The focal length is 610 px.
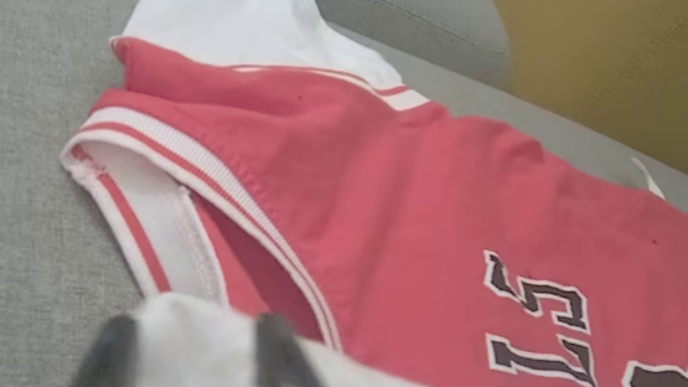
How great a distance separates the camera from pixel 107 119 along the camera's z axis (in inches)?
6.24

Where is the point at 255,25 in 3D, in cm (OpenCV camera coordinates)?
(-3.4, -6.5, 23.9)

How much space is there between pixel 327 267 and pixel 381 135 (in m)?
0.073

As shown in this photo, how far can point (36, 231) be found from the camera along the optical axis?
0.142 m

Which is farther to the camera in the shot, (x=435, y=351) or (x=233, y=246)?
(x=435, y=351)

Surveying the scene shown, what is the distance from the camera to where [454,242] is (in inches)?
9.10

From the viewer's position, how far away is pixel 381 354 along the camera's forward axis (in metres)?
0.177

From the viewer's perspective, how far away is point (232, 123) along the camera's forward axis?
177 mm

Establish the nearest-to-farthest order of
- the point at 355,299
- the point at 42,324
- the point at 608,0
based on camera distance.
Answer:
the point at 42,324 → the point at 355,299 → the point at 608,0

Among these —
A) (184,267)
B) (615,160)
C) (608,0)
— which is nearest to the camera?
(184,267)

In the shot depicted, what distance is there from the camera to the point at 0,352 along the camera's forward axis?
0.117m

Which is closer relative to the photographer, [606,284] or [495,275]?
[495,275]

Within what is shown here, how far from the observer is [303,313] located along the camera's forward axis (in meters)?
0.165

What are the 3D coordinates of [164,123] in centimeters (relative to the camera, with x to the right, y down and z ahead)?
(-4.9, -2.0, 16.5)

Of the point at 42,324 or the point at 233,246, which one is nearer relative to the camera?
the point at 42,324

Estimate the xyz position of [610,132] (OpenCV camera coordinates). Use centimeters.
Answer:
(26.3, -6.1, 70.2)

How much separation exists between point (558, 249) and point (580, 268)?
1.2cm

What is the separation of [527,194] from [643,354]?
0.077 metres

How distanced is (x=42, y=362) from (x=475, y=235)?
0.546ft

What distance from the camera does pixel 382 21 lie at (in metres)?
0.582

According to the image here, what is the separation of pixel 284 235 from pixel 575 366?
12.3 cm

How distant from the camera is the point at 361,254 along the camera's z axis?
19.2cm

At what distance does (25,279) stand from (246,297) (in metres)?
0.055
